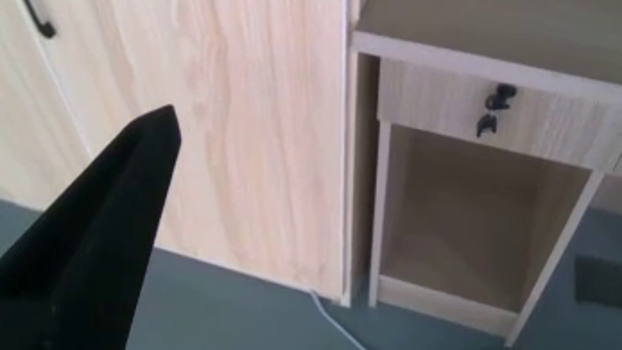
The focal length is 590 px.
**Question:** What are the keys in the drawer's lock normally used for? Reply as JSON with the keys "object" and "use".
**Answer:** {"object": "keys", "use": "locking and unlocking the drawer"}

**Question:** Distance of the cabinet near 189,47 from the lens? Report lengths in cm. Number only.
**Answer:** 72.5

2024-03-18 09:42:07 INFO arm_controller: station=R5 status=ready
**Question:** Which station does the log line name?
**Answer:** Station R5

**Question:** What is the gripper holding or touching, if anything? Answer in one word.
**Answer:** Nothing

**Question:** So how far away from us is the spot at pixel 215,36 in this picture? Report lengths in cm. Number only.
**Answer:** 69.8

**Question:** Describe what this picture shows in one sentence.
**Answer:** A black gripper finger reaches in from the left in front of pale wooden furniture, including a desk or stand with a small drawer above an open compartment, on a grey-blue floor.

